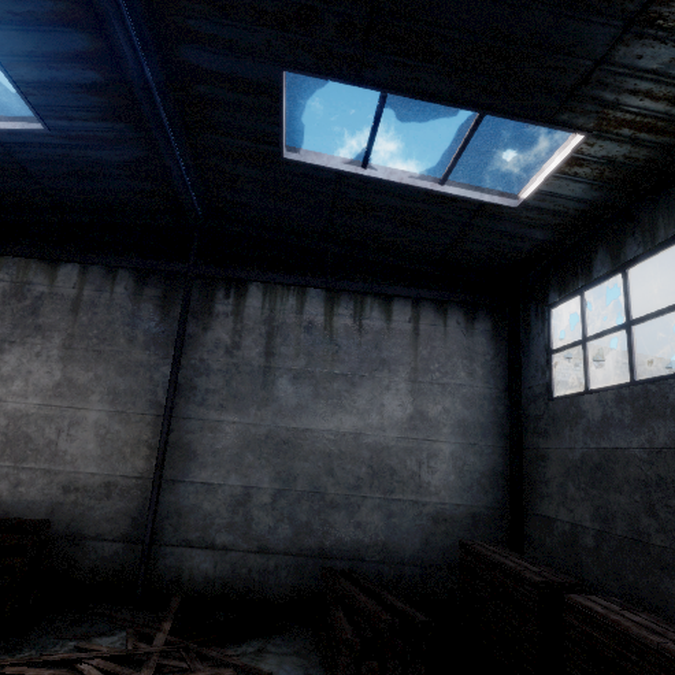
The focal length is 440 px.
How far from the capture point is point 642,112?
6042 mm

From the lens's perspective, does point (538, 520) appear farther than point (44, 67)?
Yes

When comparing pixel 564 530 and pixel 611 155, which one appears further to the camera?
pixel 564 530

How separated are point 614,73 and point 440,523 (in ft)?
27.6

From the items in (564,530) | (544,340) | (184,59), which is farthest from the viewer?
(544,340)

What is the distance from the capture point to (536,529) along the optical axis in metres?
9.23

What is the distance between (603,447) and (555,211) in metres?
4.24

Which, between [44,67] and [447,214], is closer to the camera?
[44,67]

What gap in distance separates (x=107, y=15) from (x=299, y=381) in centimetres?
713

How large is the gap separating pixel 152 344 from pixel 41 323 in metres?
2.57

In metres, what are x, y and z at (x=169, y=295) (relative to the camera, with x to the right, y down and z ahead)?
(-4.03, -0.99, 10.24)

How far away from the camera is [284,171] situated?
845 centimetres

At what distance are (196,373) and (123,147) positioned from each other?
478 cm

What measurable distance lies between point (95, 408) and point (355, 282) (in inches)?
260

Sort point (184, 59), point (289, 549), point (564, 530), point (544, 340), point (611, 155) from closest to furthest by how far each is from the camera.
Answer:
point (184, 59) < point (611, 155) < point (564, 530) < point (289, 549) < point (544, 340)

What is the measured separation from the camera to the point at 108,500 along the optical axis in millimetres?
8965

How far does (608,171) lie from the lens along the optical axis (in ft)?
23.4

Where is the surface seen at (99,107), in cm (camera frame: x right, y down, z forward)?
(-400, -383, 725)

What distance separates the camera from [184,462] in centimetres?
934

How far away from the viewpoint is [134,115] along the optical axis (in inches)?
294

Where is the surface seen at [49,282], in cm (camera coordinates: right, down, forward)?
(-678, -127, 998)

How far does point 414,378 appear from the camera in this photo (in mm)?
10420

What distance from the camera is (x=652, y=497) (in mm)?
6515
